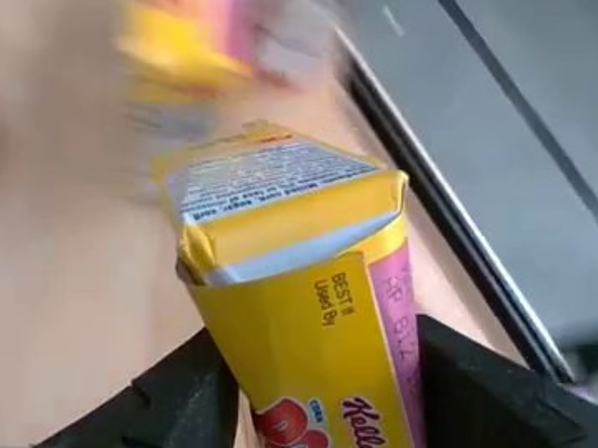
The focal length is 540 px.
Which of the point at column 99, row 330 and the point at column 517, row 422 is the camera farther from?
the point at column 99, row 330
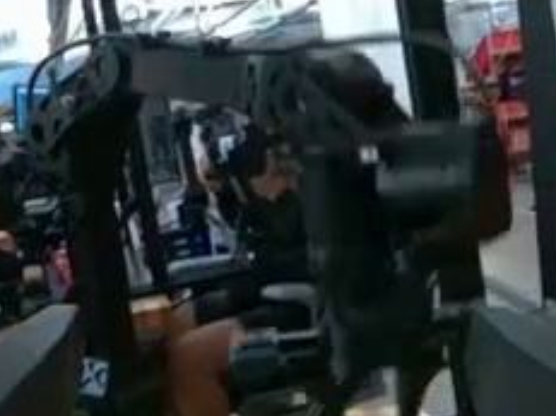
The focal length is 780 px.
Which of the point at column 99, row 123 and the point at column 494, row 157 is the camera farther from?
the point at column 99, row 123
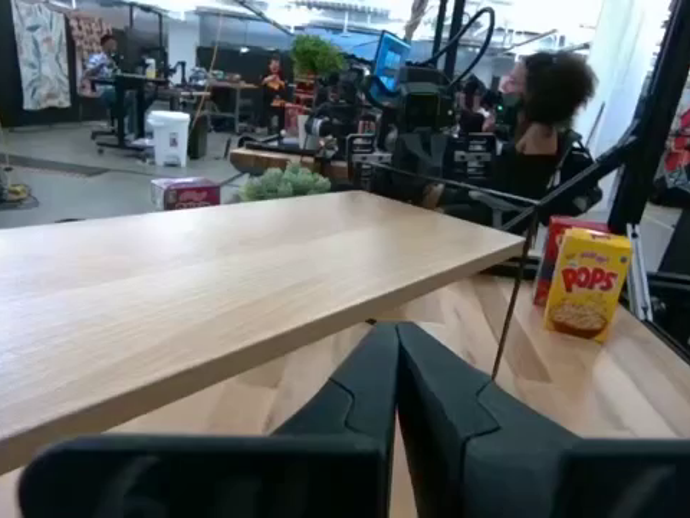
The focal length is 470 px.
Which of the point at column 209, row 202 and the point at column 383, row 359 is the camera farther from?
the point at column 209, row 202
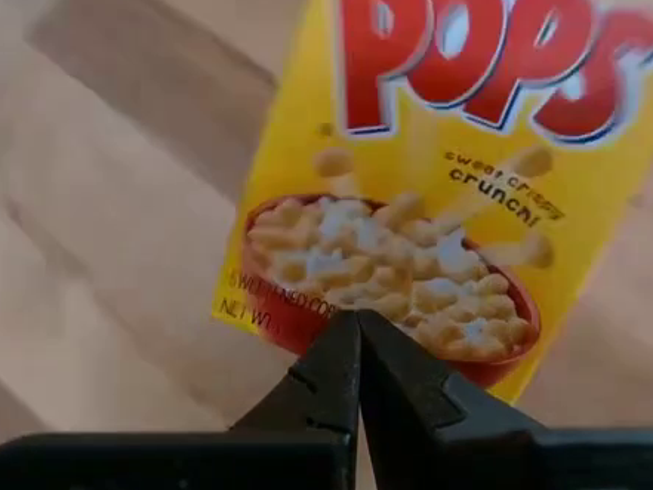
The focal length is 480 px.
Which of the point at column 336, row 302 and the point at column 508, row 458 is the camera farther from?
the point at column 336, row 302
